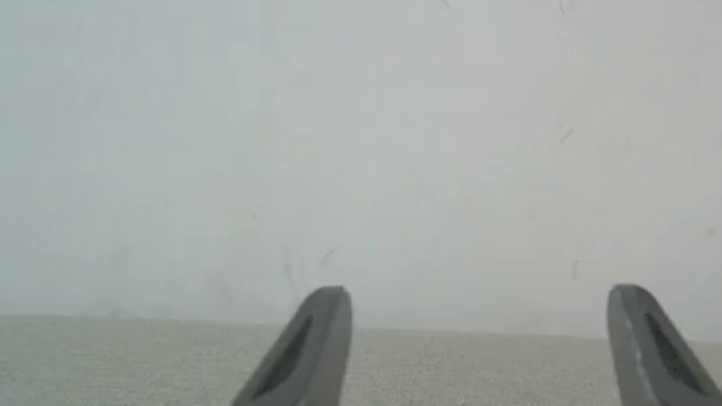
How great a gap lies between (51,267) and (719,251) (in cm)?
59.8

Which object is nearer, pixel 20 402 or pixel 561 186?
pixel 20 402

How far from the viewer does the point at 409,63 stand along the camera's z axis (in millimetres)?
538

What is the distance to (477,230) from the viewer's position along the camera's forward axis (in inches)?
23.06

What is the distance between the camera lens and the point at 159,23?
548 mm

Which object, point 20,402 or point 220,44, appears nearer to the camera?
point 20,402

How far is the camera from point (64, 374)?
0.422m

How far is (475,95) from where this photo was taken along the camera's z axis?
0.541 meters

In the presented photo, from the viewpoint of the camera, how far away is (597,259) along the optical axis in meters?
0.585

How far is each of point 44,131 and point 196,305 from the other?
0.616 ft

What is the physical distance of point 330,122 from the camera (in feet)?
1.847

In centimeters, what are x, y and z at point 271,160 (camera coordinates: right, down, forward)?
(-7.2, -3.5, 58.0)

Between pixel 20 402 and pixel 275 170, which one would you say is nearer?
pixel 20 402

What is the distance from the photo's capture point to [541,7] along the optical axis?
51.0cm

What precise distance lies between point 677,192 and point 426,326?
0.861ft

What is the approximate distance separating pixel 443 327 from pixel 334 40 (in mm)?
277

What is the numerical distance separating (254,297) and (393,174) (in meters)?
0.173

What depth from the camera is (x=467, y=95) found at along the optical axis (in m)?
0.542

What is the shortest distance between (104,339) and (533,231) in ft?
1.114

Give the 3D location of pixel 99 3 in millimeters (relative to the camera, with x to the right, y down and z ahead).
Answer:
(-193, -150, 547)

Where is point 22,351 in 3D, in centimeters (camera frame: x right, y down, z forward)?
(-20.5, 9.2, 45.4)
